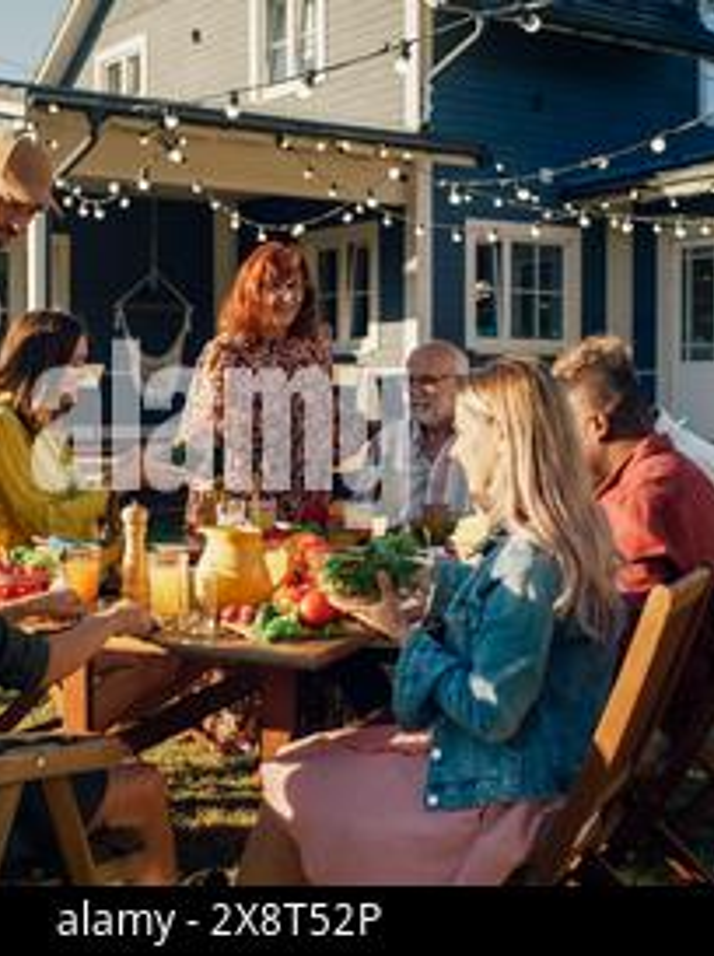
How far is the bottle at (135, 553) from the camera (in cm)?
342.8
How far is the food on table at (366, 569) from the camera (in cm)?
298.0
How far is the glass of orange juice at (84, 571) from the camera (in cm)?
333.6
